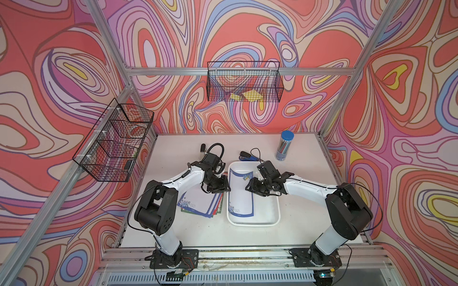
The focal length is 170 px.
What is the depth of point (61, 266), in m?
0.57
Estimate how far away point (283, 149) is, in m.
1.00
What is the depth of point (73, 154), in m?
0.59
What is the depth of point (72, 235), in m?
0.62
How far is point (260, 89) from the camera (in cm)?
102.6
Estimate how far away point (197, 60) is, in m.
0.90
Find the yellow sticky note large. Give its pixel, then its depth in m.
(252, 95), 0.925 m
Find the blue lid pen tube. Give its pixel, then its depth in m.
(287, 137), 0.944 m
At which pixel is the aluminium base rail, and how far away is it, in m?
(142, 266), 0.729 m
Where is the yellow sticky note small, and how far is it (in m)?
(237, 98), 0.850 m
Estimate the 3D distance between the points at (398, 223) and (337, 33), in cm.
85.6
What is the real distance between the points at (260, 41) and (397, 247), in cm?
106.5
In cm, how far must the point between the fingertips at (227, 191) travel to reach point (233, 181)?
10.5
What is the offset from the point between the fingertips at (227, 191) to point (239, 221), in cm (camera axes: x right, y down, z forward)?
6.1, 14.3, -2.4
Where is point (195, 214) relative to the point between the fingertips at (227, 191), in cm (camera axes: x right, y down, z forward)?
-15.6, 11.2, -1.8
